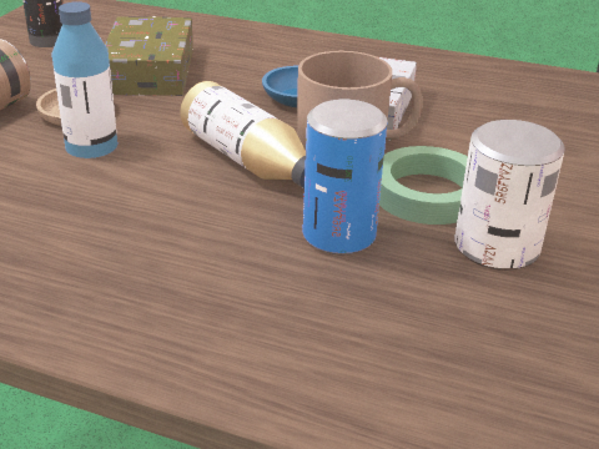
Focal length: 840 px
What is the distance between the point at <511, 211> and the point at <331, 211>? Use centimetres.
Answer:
14.6
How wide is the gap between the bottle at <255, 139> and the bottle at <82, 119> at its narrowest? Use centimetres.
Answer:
6.9
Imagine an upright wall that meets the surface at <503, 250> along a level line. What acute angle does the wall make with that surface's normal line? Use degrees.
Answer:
90
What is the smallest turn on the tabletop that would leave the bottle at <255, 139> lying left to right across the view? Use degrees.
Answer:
50
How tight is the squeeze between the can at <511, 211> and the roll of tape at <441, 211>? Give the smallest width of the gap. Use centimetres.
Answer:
1.1
